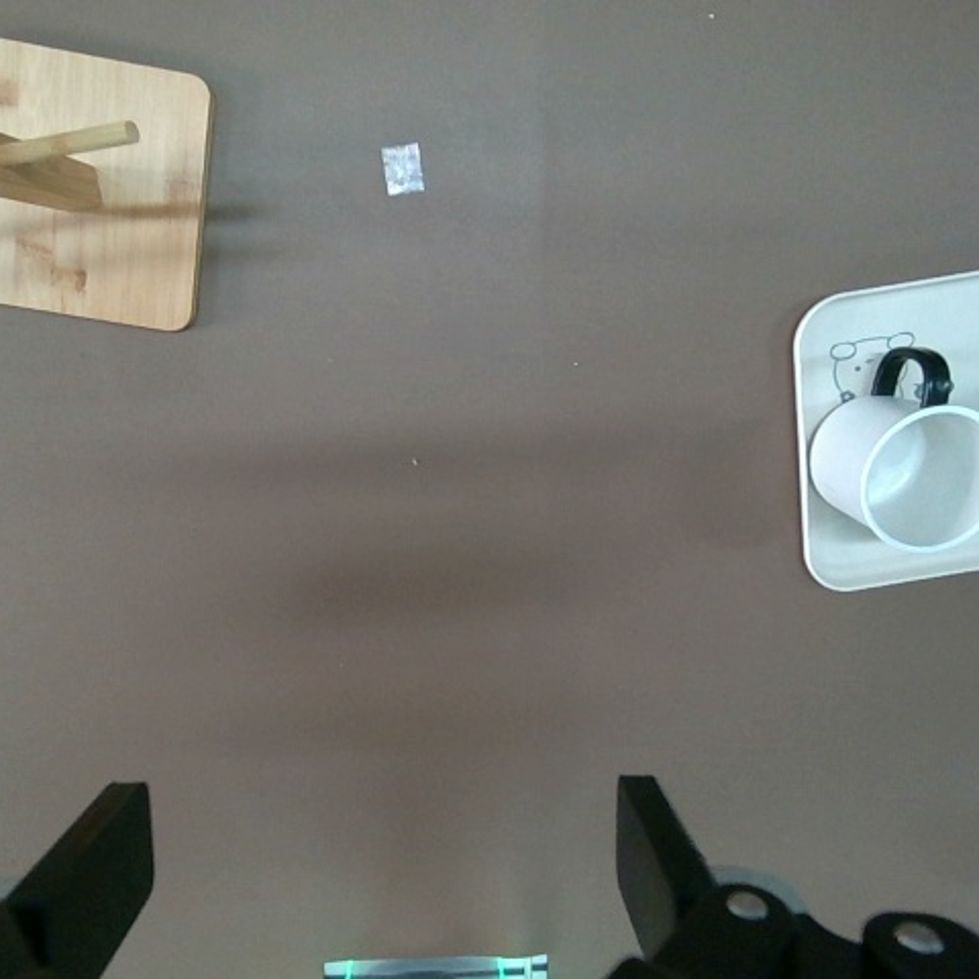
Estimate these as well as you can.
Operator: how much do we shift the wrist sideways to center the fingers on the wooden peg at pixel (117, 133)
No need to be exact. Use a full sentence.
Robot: Laterally, the wooden peg at pixel (117, 133) lies away from the gripper tips by 5 inches to the left.
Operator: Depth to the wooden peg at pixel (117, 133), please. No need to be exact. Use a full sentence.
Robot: The z-distance from the camera to the wooden peg at pixel (117, 133) is 14 inches.
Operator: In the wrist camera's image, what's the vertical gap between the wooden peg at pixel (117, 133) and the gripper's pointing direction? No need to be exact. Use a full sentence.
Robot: Aligning the fingers with the wooden peg at pixel (117, 133), as seen in the wrist camera, takes a vertical move of 8 inches up.
